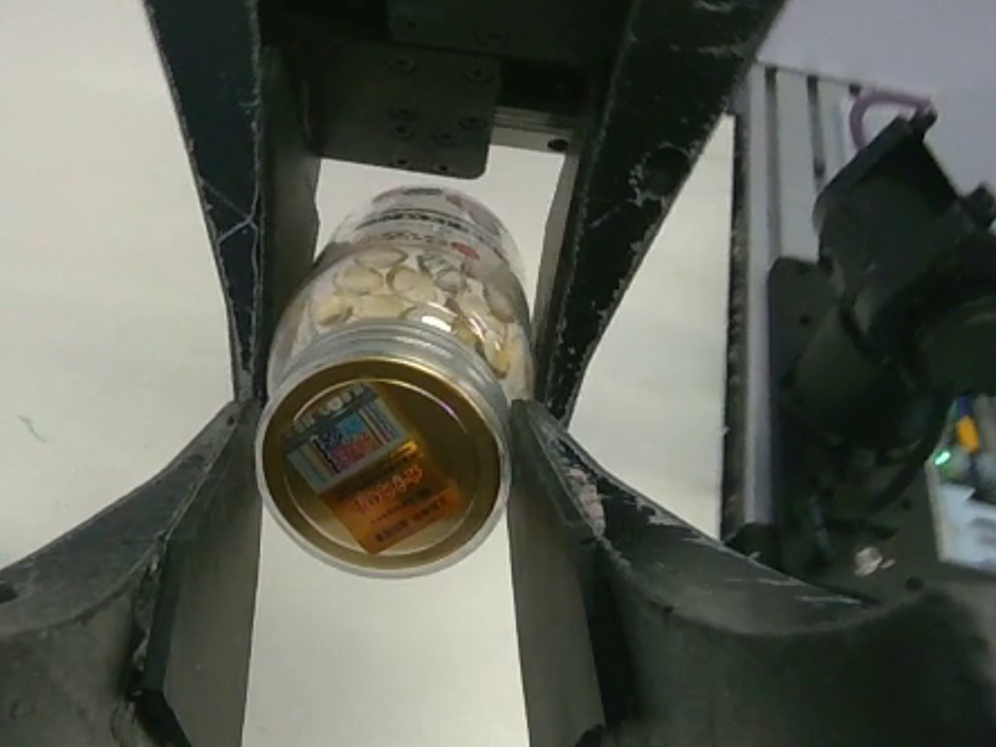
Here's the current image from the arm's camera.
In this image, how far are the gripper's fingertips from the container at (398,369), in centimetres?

2.1 cm

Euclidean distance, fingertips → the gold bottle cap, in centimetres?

1.3 cm

